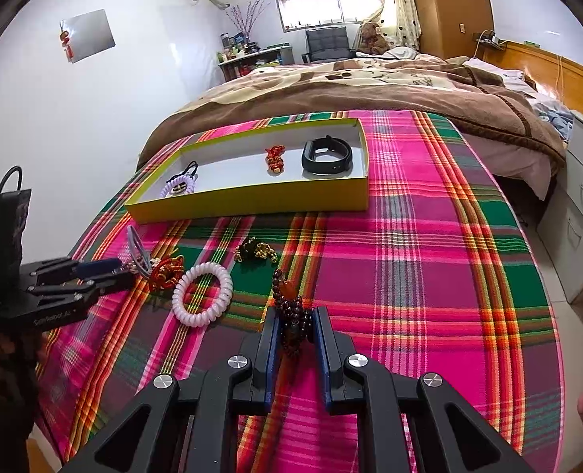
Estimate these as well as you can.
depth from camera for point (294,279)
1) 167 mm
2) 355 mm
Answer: 1
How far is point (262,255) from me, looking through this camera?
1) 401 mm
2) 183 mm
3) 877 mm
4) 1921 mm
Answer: 2
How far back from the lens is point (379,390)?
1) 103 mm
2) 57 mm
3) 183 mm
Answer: 2
